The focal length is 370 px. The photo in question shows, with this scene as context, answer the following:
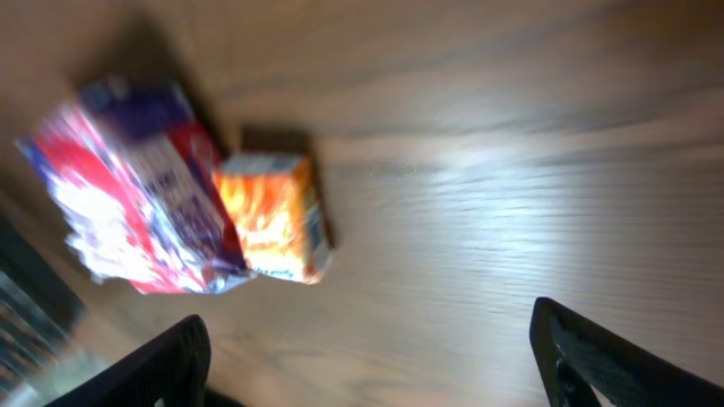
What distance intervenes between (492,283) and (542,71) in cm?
10.6

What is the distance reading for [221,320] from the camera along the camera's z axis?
1.243 ft

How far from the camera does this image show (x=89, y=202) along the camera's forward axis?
0.207 m

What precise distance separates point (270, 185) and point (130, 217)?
0.278 ft

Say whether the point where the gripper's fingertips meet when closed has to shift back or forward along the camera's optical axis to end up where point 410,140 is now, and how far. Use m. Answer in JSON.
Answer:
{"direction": "forward", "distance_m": 0.067}

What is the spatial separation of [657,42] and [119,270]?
0.287m

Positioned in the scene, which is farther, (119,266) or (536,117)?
(119,266)

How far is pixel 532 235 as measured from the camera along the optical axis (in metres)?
0.161

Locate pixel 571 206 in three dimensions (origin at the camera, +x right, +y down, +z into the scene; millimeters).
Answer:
(85, 2, 146)

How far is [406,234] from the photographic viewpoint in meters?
0.194

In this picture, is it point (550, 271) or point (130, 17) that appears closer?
point (550, 271)

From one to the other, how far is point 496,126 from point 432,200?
0.047 m

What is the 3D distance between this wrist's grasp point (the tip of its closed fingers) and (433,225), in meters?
0.098

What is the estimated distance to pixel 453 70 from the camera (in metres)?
0.137

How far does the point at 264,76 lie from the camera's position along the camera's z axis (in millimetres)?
178

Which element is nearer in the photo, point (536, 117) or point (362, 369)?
point (536, 117)

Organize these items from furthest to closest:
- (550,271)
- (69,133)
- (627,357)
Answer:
(69,133)
(550,271)
(627,357)

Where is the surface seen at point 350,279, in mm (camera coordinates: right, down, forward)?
(-6, 51, 240)

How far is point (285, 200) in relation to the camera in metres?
0.185

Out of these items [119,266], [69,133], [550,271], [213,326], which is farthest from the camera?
[213,326]

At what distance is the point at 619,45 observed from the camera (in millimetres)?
111

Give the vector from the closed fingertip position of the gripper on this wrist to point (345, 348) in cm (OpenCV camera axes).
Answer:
(-1.0, 8.4, 20.1)

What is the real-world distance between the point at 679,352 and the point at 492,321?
79 mm

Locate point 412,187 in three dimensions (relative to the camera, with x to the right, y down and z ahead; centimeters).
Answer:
(2.6, -0.7, 17.5)

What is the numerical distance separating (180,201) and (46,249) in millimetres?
479

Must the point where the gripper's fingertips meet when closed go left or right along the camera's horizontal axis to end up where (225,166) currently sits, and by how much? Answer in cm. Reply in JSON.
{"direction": "left", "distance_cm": 7.3}

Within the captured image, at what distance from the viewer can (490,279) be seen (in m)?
0.186
